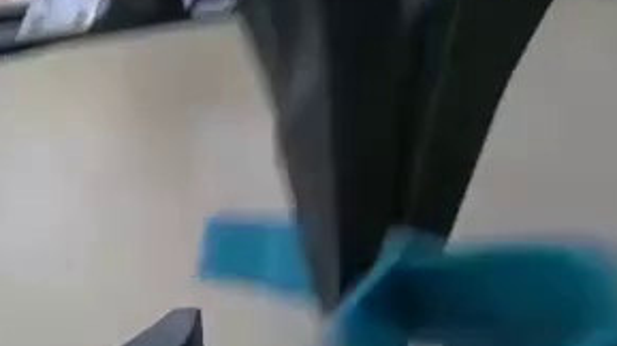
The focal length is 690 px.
### The point at x=423, y=270 or the point at x=400, y=176: which one is nearer the camera?
point at x=423, y=270

### How far is the point at x=321, y=86 located from the point at x=568, y=60, in cm?
36.1

### What's the front-to-back distance from the point at x=436, y=174 to the point at x=568, y=60, relative to the camera, in cm?
31.8

### The point at x=43, y=144 — depth, in cm?
38.5

### What's the depth of the point at x=321, y=86 in this frame, in cm?
9.9

### Checking: how far is the point at x=436, y=174 from the point at x=342, y=274, in cm?
2.0

